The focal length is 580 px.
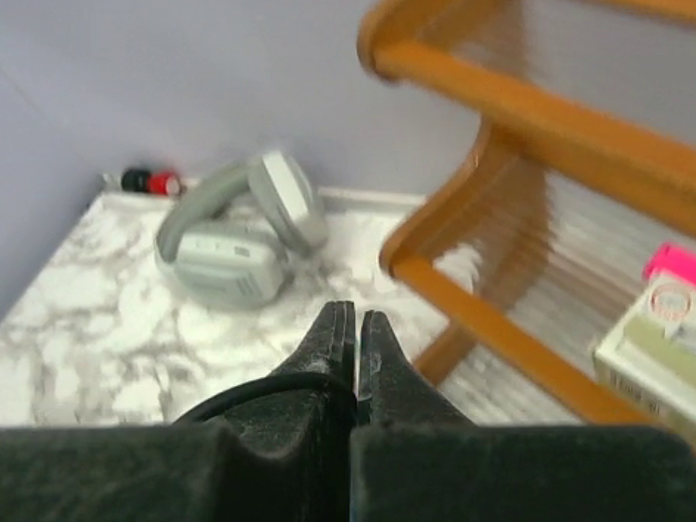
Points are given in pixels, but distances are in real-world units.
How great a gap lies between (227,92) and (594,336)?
0.428 m

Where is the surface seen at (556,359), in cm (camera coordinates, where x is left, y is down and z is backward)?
(-11.0, 5.2, -29.8)

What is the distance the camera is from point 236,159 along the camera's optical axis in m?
0.708

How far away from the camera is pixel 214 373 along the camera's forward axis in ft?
1.894

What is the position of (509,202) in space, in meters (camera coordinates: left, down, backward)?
(-0.114, -0.041, -0.399)

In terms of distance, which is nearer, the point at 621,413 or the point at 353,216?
the point at 621,413

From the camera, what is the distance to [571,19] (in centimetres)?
31.0

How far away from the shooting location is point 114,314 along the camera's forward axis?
2.223ft

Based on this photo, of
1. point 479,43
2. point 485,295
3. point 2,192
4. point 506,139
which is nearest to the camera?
point 479,43

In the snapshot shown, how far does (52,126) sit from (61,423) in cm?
42.2

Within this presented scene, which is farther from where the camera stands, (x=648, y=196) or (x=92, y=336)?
(x=92, y=336)

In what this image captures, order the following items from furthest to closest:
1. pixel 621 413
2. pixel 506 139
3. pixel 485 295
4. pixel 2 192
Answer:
pixel 2 192 > pixel 485 295 > pixel 506 139 > pixel 621 413

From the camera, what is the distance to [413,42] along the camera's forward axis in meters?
0.278

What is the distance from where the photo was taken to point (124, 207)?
2.616ft

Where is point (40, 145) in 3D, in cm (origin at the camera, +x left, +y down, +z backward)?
(41.8, -15.8, -80.9)

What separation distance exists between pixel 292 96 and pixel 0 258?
479 millimetres

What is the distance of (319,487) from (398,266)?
29.1cm

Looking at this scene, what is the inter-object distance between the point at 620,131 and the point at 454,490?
202 mm

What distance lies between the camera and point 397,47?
0.901 ft

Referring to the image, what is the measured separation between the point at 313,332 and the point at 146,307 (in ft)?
1.917

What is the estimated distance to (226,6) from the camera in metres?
0.506

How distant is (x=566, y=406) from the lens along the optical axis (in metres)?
0.286

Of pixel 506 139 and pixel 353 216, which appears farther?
pixel 353 216
